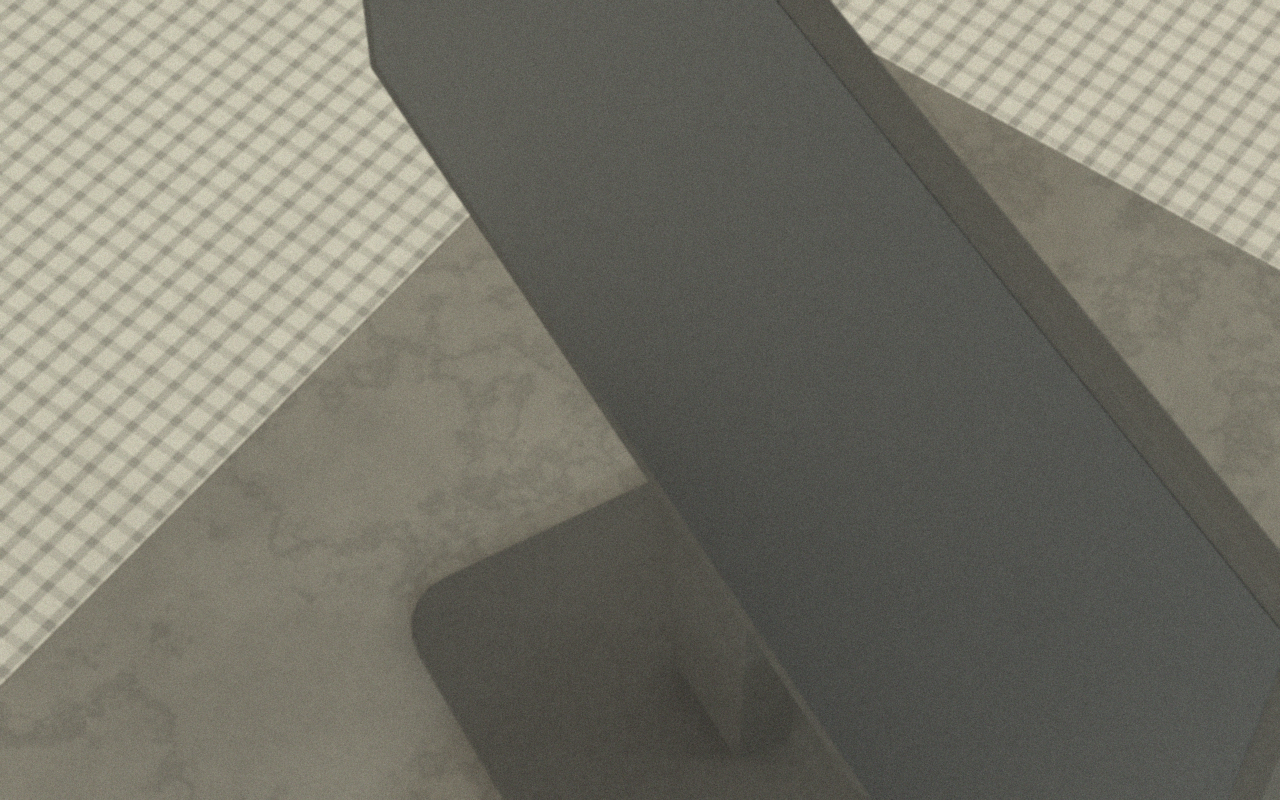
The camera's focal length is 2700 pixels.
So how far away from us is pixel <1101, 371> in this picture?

about 635 millimetres

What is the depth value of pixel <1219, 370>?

about 1224 millimetres

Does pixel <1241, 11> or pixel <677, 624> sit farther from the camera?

pixel <1241, 11>

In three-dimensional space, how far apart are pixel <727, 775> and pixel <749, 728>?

about 27 millimetres

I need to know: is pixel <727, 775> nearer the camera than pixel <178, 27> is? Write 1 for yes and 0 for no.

1

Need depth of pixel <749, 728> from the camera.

about 1082 millimetres

